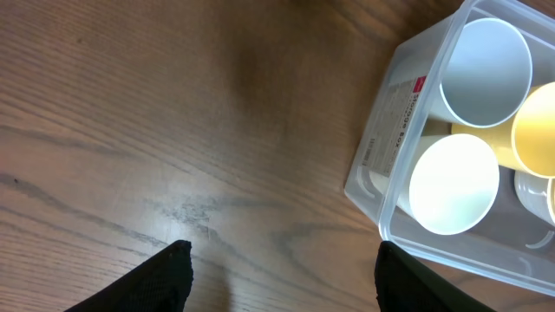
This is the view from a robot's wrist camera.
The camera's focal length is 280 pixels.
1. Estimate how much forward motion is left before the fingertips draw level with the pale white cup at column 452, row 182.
That'd be 11.3 centimetres.
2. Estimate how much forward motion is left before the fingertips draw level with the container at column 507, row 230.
That'd be 19.1 centimetres.
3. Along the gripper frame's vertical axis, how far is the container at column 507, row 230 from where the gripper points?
It's 15.2 centimetres down.
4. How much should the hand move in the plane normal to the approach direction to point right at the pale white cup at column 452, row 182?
Go 13.2 centimetres right and 3.9 centimetres down.
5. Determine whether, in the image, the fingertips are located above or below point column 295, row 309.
The fingertips appear above point column 295, row 309 in the image.
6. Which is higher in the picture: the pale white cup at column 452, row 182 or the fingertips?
In the picture, the pale white cup at column 452, row 182 appears higher than the fingertips.
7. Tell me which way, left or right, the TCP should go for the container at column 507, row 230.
right
